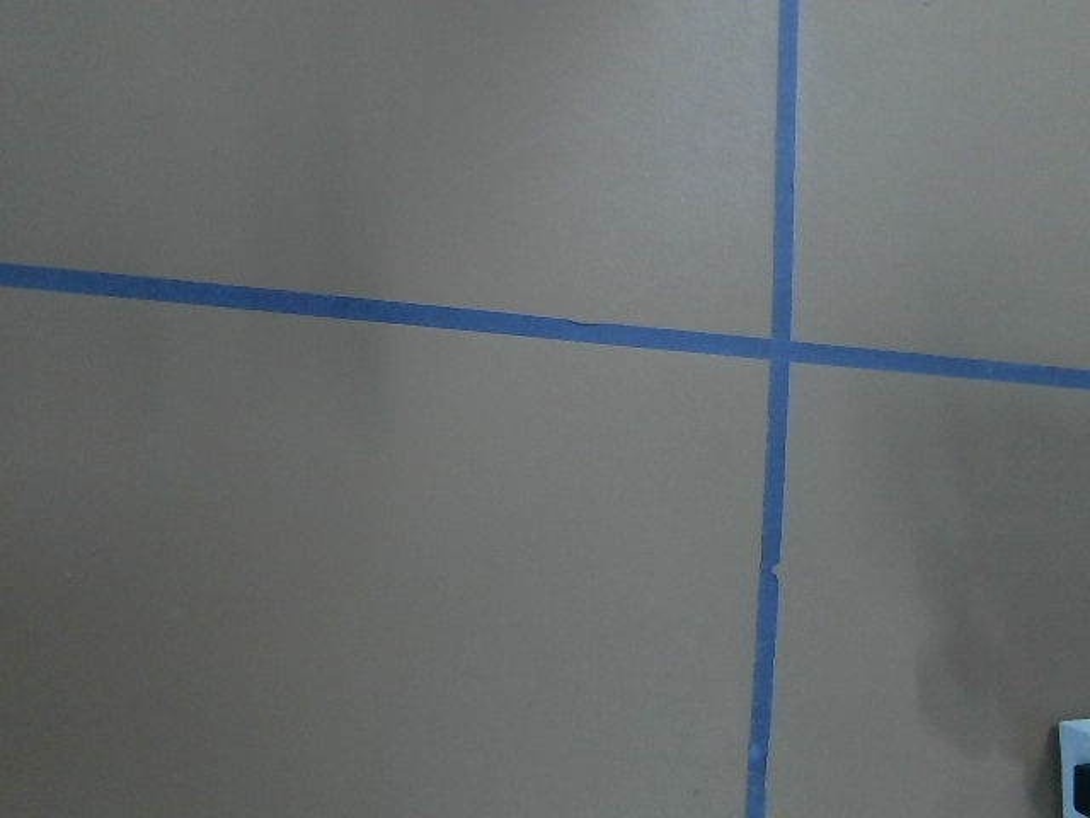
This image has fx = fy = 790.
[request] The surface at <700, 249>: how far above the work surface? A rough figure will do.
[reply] ~0 in
